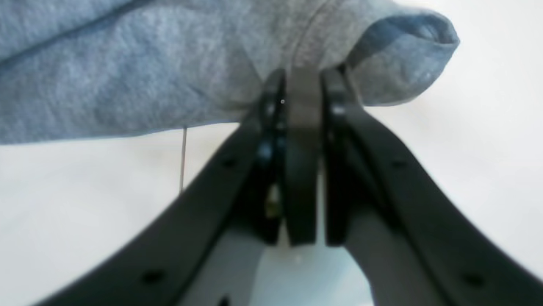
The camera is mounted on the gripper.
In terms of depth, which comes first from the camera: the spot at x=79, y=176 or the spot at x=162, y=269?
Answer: the spot at x=162, y=269
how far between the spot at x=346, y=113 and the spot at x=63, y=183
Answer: 20.0 centimeters
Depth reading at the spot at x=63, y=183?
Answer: 24.2 centimeters
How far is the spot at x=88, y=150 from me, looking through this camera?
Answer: 23.8 centimeters
